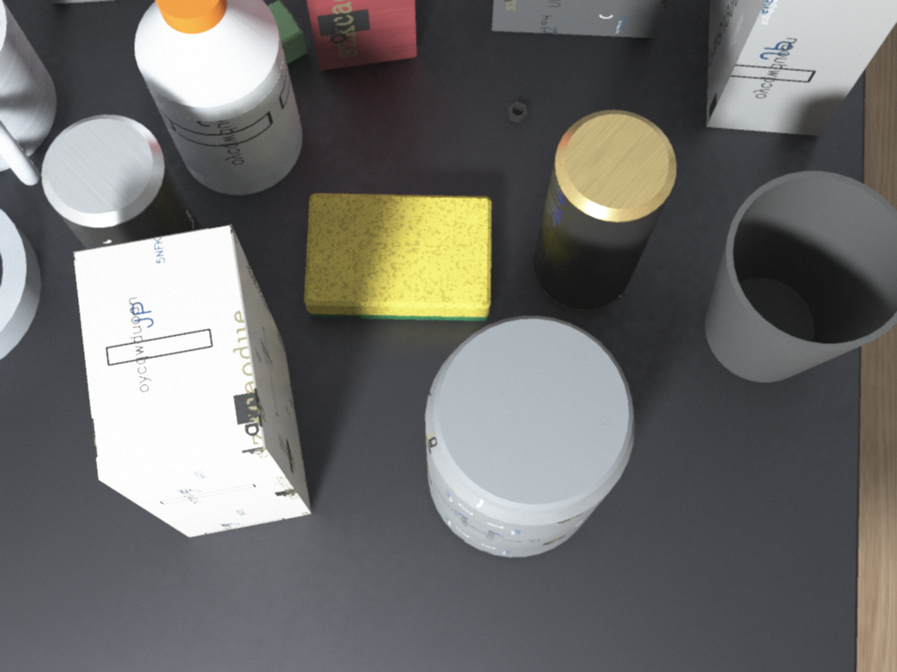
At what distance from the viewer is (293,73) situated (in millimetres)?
687

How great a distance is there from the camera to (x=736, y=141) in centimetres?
67.7

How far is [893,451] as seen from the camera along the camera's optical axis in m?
1.275

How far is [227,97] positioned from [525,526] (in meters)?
0.242

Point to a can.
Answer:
(114, 184)

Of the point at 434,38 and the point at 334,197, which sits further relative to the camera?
the point at 434,38

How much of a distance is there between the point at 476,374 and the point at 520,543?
10.3cm

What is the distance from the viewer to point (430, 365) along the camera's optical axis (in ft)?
2.096

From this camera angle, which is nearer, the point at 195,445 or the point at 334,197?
the point at 195,445

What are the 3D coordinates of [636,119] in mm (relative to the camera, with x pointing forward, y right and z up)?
(532, 82, 95)

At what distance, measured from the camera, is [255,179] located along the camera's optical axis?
0.651m

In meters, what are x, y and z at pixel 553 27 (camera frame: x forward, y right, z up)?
(0.688, 0.059, 0.175)

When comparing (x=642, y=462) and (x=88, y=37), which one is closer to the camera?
(x=642, y=462)

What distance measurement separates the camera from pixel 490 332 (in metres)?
0.495

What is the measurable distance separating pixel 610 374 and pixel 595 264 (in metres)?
0.099

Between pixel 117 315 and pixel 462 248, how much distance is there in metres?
0.216

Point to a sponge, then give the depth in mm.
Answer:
(399, 256), 630 mm

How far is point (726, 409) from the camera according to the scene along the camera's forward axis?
633 millimetres

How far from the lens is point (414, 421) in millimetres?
630
